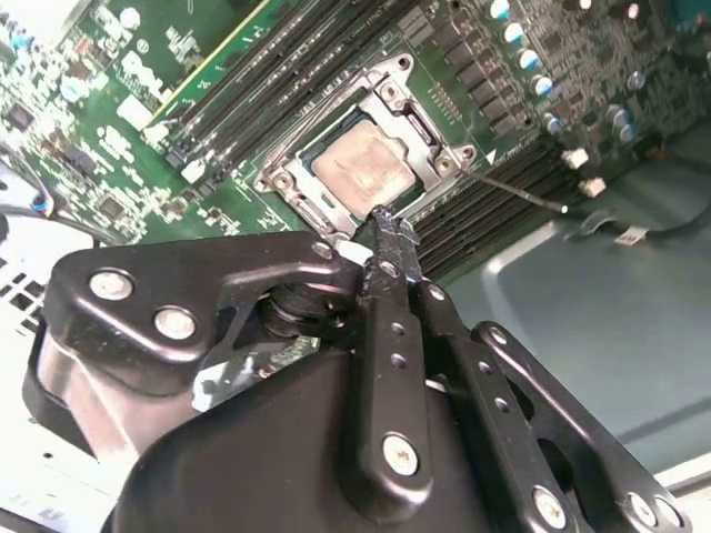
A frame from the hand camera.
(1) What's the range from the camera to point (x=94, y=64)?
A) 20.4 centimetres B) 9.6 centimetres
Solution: A) 20.4 centimetres
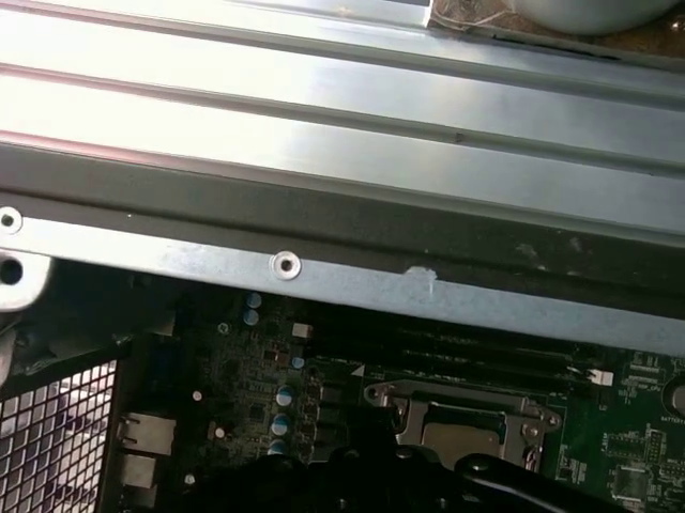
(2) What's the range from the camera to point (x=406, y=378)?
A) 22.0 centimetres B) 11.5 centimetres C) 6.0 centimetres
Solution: A) 22.0 centimetres
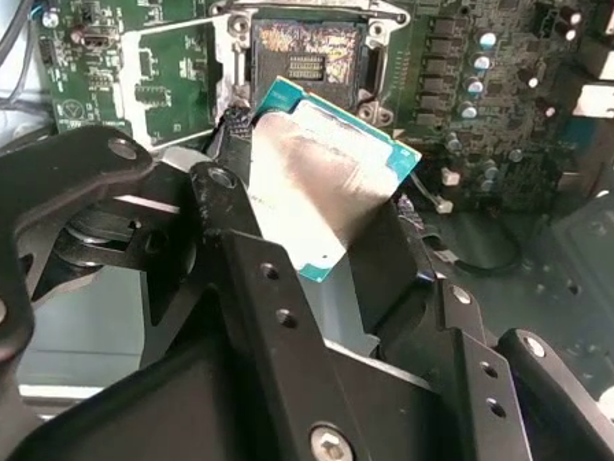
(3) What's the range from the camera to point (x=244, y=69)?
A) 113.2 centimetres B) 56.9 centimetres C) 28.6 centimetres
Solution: C) 28.6 centimetres
